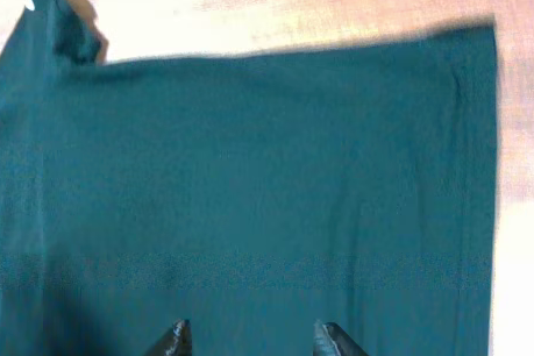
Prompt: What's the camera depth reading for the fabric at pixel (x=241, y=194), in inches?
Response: 12.3

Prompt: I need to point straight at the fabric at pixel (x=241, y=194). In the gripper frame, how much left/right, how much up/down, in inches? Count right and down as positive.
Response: (-0.8, 2.1)

